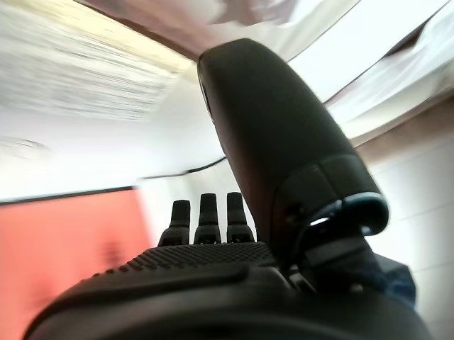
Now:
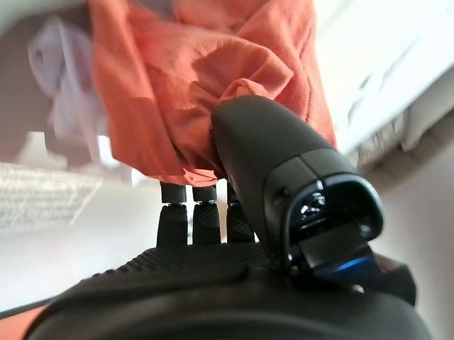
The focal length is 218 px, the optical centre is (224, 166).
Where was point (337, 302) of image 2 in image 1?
on the gripper
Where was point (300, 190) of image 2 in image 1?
on the gripper
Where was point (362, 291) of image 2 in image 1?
on the gripper
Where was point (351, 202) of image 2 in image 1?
on the gripper
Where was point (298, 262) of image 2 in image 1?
on the gripper
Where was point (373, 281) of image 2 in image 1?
on the gripper
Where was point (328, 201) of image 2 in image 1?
on the gripper
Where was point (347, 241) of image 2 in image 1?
on the gripper
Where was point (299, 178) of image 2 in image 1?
on the gripper
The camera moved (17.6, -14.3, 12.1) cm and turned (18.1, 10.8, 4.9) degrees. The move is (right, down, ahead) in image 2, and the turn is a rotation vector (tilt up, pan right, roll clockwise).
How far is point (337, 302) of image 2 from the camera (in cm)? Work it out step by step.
Same point in image 1: it moves with the camera, so can't triangulate
Estimated depth ≈ 4.6 cm
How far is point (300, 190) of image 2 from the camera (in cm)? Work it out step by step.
Same point in image 1: it moves with the camera, so can't triangulate
Estimated depth ≈ 4.8 cm
